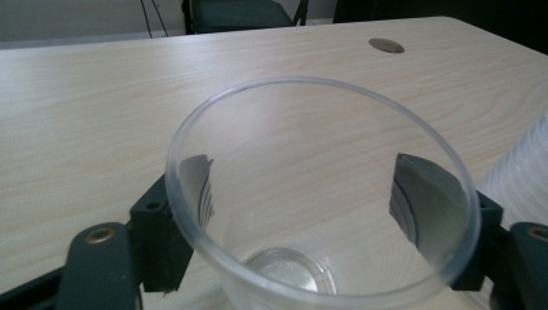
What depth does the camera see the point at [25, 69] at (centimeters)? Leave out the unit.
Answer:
24.3
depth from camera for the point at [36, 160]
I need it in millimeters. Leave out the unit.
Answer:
174
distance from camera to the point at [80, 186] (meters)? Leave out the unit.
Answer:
0.164
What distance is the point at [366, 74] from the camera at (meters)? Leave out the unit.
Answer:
0.310
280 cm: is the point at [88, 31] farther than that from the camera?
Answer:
Nope.
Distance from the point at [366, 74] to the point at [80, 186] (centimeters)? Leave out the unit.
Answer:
28.2
